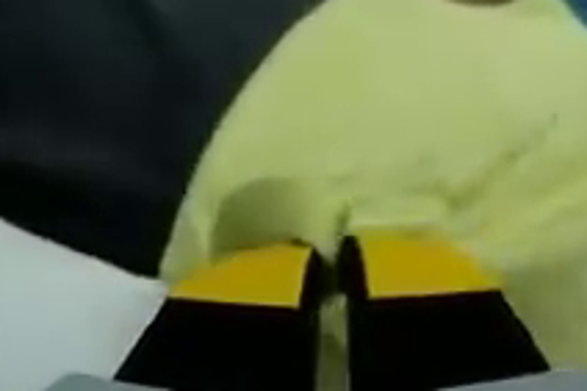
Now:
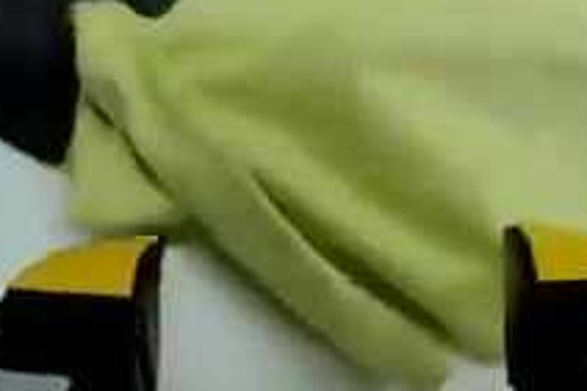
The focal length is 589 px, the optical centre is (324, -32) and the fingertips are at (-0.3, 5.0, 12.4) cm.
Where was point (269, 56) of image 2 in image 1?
[301, 169]
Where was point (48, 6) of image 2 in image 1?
[105, 129]
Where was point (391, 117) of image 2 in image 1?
[406, 219]
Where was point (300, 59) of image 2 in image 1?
[326, 168]
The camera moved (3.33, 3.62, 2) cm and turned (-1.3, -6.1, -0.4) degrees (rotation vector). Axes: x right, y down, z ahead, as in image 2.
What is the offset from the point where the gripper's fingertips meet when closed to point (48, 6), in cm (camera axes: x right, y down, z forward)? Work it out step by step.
Match in image 1: (105, 129)
Lens distortion: large, but it has little effect on this depth
With the camera's turn undone = (105, 129) rotated by (1.3, 6.1, 0.4) degrees = (174, 108)
Disparity in x = 174 - 48 = 126 px
Pixels from centre = 174 - 324 = -150 px
Depth = (focal length × move right - pixels from centre × move ahead) / disparity = (589 × 3.33 - (-150) × 2) / 126 = (1961.37 - (-300)) / 126 = 2261.37 / 126 = 17.9 cm
Right of the camera ≈ -9.1 cm
Down from the camera ≈ 1.3 cm
Offset = (right, down, depth) - fingertips = (-9.1, 1.3, 17.9) - (-0.3, 5.0, 12.4) = (-8.8, -3.7, 5.5) cm
Is that point where the fingertips would close? no
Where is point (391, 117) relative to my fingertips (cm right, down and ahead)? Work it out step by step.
Match in image 1: (406, 219)
Lens distortion: too large to triangulate
Depth by eye ≈ 14.3 cm
Right of the camera = (x - centre x) × depth / focal length = (391 - 324) × 14.3 / 589 = 1.6 cm
Down from the camera = (y - centre y) × depth / focal length = (117 - (-32)) × 14.3 / 589 = 3.6 cm
Offset = (right, down, depth) - fingertips = (1.6, 3.6, 14.3) - (-0.3, 5.0, 12.4) = (1.9, -1.4, 1.9) cm
Is that point where the fingertips would close? no
